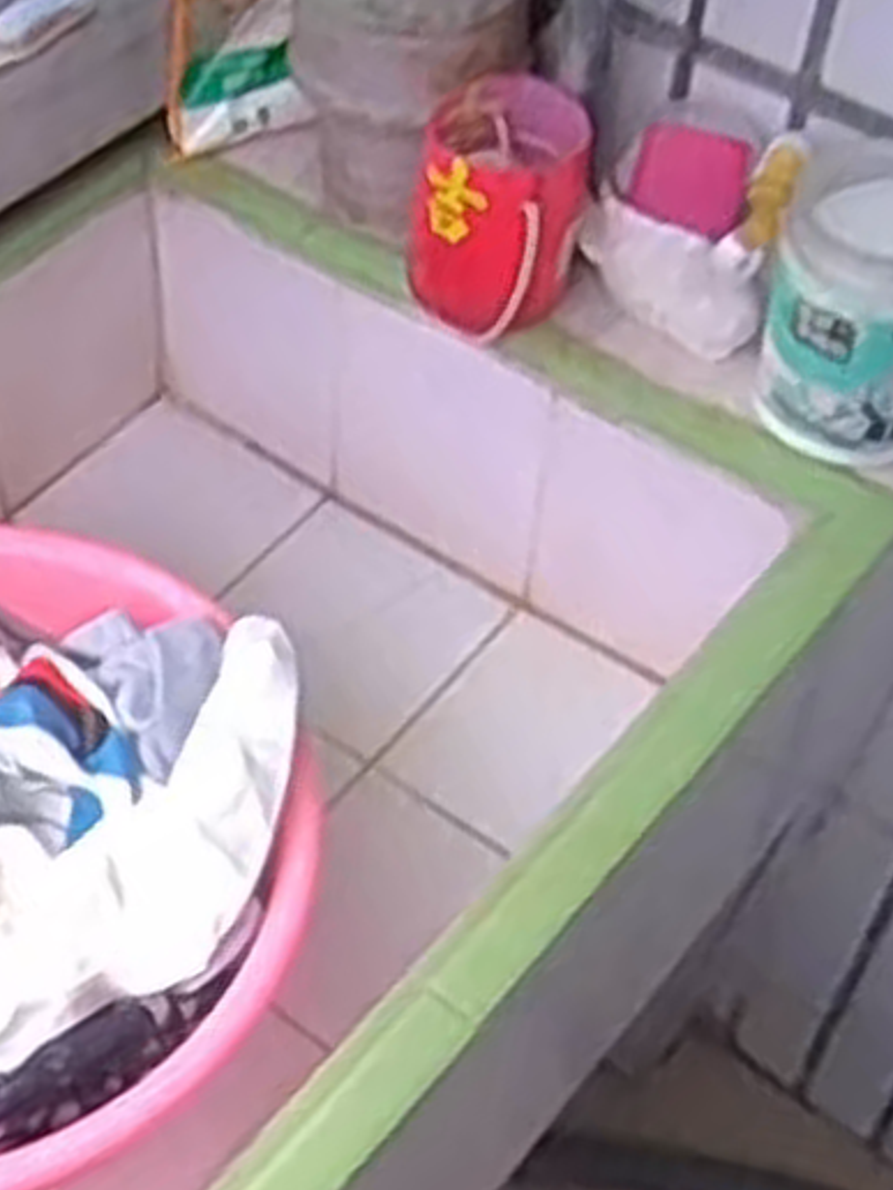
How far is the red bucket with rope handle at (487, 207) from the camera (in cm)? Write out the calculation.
Edge pixels: (524, 74), (473, 342)
Real size ≈ 15.7 cm
Apparent size = √((524 − 473)² + (342 − 74)²) = 273 px
Focal length ≈ 1820 px
Depth = focal length × real size / apparent size = 1820 × 15.7 / 273 = 104.7 cm
